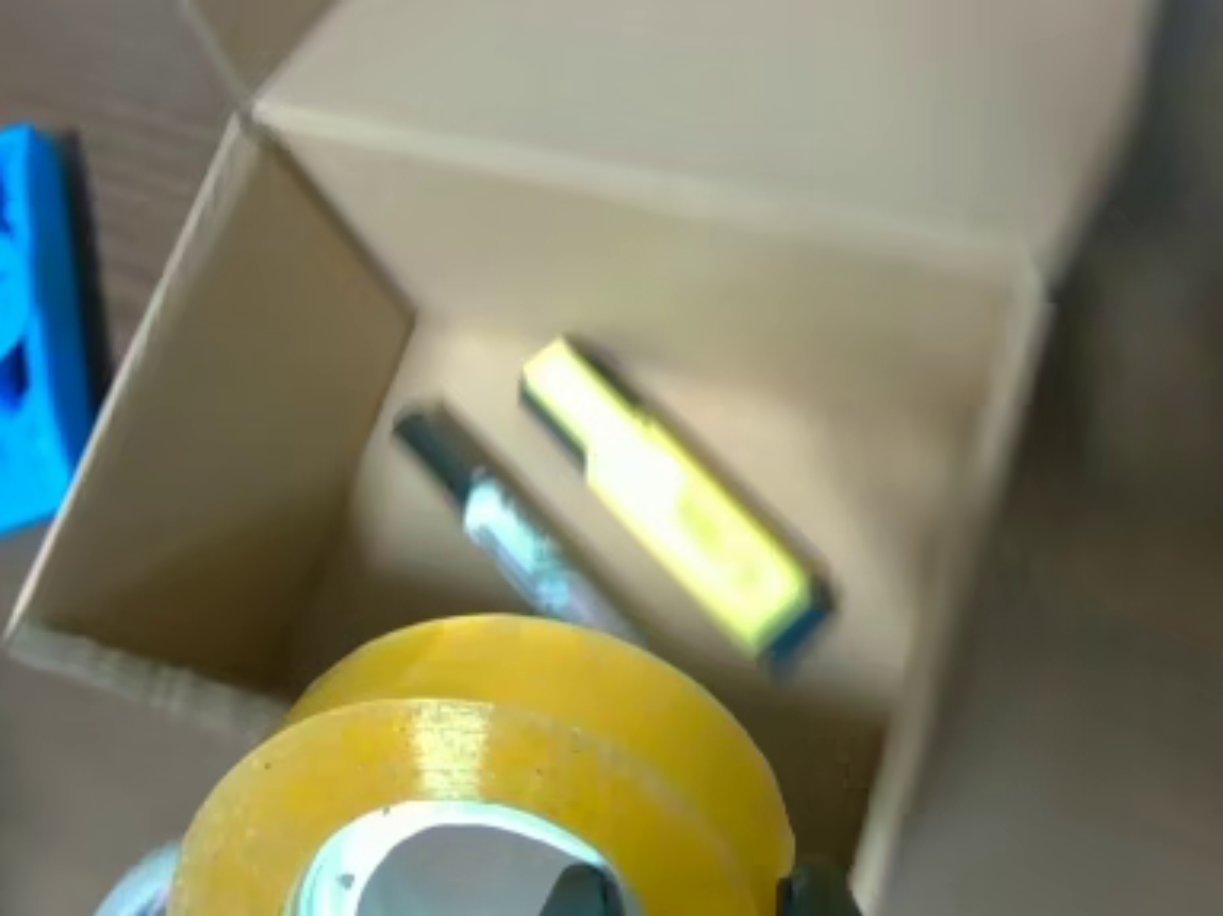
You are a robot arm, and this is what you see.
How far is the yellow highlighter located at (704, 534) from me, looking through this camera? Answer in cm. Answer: Roughly 29.1 cm from the viewpoint.
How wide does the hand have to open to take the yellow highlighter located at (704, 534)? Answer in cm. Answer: Approximately 2.6 cm.
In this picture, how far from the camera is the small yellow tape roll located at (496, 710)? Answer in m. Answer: Roughly 0.091 m.
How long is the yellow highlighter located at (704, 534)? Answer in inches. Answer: Somewhere around 4.6 in.
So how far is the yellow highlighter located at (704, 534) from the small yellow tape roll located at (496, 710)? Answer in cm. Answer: Approximately 20.3 cm.
